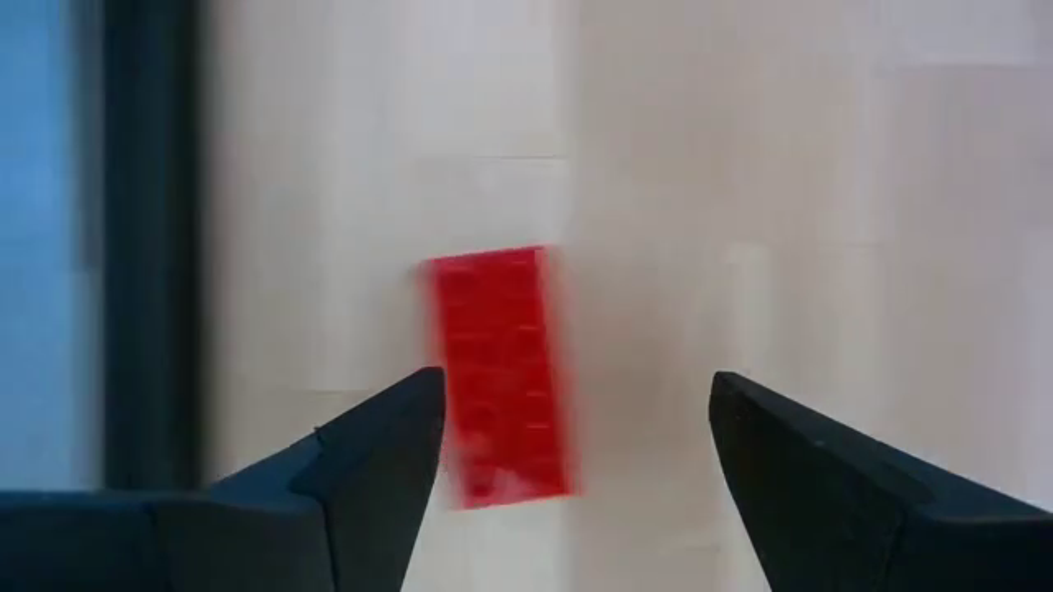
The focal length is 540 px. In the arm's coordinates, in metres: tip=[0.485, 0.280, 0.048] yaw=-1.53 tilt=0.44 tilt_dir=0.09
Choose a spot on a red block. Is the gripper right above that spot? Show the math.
Red block: pixel (500, 377)
Where the gripper would land: (571, 383)
Error right in the image ≈ -0.019 m
Error up in the image ≈ 0.003 m
Image right, in the arm's axes = (cos(yaw), sin(yaw)) = (cos(-1.53), sin(-1.53)) = (0.041, -0.999)
Image up, in the arm's axes = (-sin(yaw), cos(yaw)) = (0.999, 0.041)
Move = error right · image right + error up · image up = -0.019 · (0.041, -0.999) + 0.003 · (0.999, 0.041) = (0.002, 0.019) m
Target = tip + move = (0.485, 0.280) + (0.002, 0.019) = (0.487, 0.299) m
Length of the move = √(0.002² + 0.019²) = 0.019 m
Lined up (within 0.02 m)? 0.019 < 0.02, so yes
